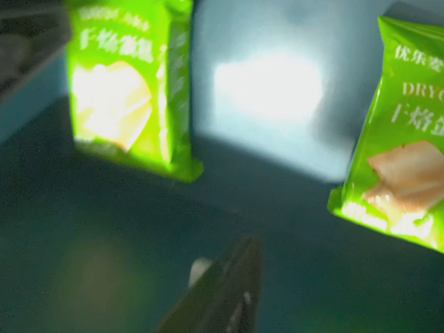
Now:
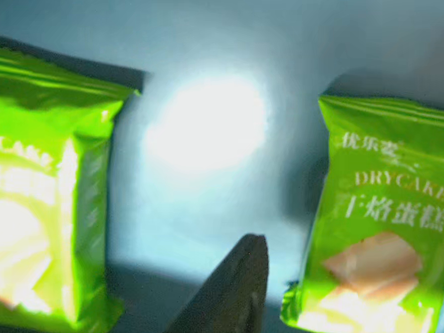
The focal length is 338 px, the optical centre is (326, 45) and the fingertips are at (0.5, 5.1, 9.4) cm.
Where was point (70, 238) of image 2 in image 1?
[164, 93]
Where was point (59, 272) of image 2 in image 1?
[157, 120]
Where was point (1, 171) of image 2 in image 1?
[117, 37]
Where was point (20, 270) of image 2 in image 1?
[131, 120]
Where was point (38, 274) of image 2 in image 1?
[143, 123]
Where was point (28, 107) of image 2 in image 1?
out of view
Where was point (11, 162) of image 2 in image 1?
[124, 30]
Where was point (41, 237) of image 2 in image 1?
[145, 92]
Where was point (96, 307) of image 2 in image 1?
[183, 158]
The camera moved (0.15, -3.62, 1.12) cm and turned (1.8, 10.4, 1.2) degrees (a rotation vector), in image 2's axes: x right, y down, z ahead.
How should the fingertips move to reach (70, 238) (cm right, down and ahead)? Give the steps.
Match in image 1: (164, 93)
Lens distortion: small
Without the rotation = (164, 93) rotated by (-1.8, -10.4, -1.2) degrees = (80, 115)
Disparity in y = 115 - 238 = -123 px
Pixels from centre = 115 - 45 = 70 px
Depth = (focal length * move down - pixels from centre * move ahead) / disparity = (338 * (-3.62) - 70 * 1.12) / (-123) = (-1223.56 - 78.4) / (-123) = -1301.96 / (-123) = 10.6 cm
Right of the camera: about -8.1 cm
Down from the camera: about 5.7 cm
From the fingertips = (right, down, depth) - fingertips = (-8.1, 5.7, 10.6) - (0.5, 5.1, 9.4) = (-8.6, 0.6, 1.2) cm
Between the fingers? no
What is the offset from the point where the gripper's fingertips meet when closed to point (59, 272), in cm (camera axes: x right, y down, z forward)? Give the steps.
Match in image 1: (157, 120)
Lens distortion: small
Without the rotation = (157, 120) rotated by (-1.8, -10.4, -1.2) degrees = (72, 146)
Disparity in y = 146 - 272 = -126 px
Pixels from centre = 146 - 45 = 101 px
Depth = (focal length * move down - pixels from centre * move ahead) / disparity = (338 * (-3.62) - 101 * 1.12) / (-126) = (-1223.56 - 113.12) / (-126) = -1336.68 / (-126) = 10.6 cm
Right of the camera: about -8.5 cm
Down from the camera: about 6.7 cm
From the fingertips = (right, down, depth) - fingertips = (-8.5, 6.7, 10.6) - (0.5, 5.1, 9.4) = (-9.0, 1.6, 1.2) cm
Between the fingers? no
